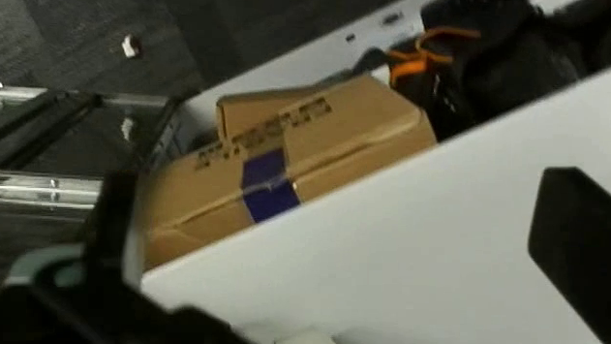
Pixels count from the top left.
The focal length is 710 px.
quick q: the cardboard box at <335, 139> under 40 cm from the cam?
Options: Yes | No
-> No
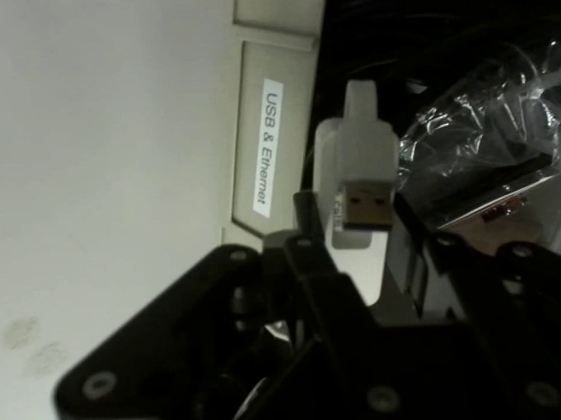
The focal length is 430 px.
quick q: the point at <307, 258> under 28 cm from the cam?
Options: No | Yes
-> Yes
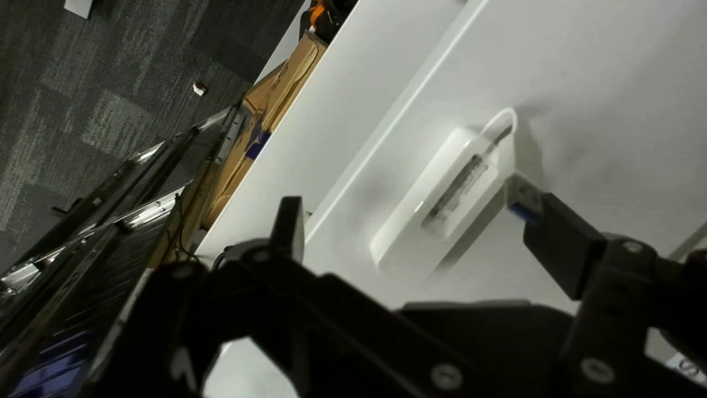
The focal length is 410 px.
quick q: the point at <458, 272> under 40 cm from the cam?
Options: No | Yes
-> Yes
